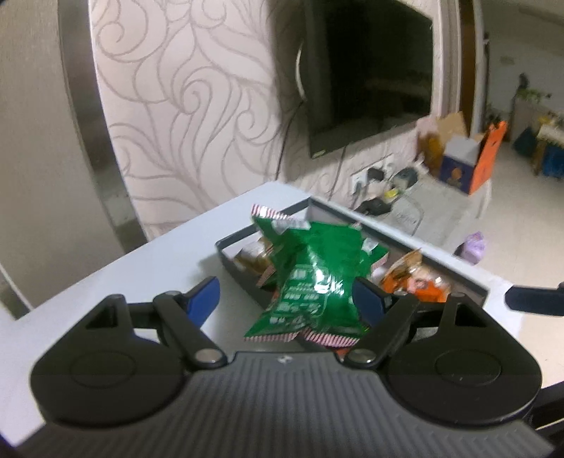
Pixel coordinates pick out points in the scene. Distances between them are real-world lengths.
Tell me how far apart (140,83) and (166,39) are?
0.310 ft

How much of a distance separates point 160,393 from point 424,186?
1350 mm

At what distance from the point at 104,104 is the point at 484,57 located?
3.71 metres

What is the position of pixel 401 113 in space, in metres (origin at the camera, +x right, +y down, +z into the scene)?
(0.450, -0.410, 0.900)

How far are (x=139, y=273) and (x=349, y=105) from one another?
25.56 inches

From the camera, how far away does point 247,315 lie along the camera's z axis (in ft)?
0.90

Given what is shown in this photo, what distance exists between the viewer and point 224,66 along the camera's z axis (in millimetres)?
468

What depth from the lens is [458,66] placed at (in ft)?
4.03

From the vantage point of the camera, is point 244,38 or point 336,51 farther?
point 336,51

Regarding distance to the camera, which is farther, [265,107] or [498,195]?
[498,195]

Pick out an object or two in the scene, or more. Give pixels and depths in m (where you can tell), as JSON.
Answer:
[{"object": "dark rectangular tray", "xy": [458, 278], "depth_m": 0.254}, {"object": "green snack bag", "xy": [314, 282]}, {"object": "white table", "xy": [152, 261], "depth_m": 0.339}]

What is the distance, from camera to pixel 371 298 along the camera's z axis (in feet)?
0.35

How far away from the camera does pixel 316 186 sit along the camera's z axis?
34.00 inches

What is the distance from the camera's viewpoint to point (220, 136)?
21.54 inches

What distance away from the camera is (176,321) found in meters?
0.07

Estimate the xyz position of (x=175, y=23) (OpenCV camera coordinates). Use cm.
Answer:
(-20.4, -35.9, 35.1)

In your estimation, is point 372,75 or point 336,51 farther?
point 372,75

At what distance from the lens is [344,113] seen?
66.9 cm
